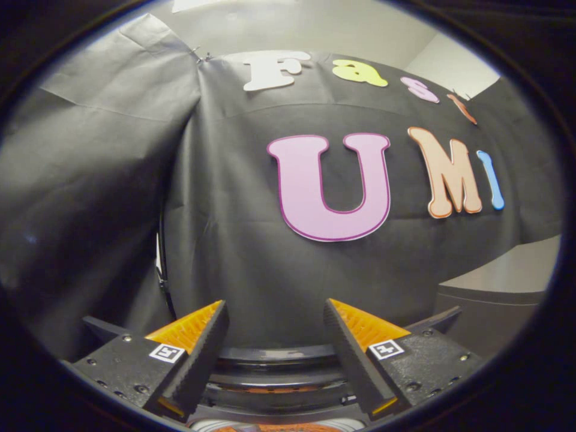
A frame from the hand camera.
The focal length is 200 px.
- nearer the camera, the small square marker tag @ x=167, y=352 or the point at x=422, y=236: small square marker tag @ x=167, y=352
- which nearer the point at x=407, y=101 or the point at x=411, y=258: point at x=411, y=258
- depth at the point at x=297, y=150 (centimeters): 45.3
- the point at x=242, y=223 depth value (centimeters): 43.4
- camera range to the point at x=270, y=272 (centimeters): 41.8
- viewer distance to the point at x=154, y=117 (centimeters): 30.5
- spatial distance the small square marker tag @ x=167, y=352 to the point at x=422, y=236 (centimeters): 53.3
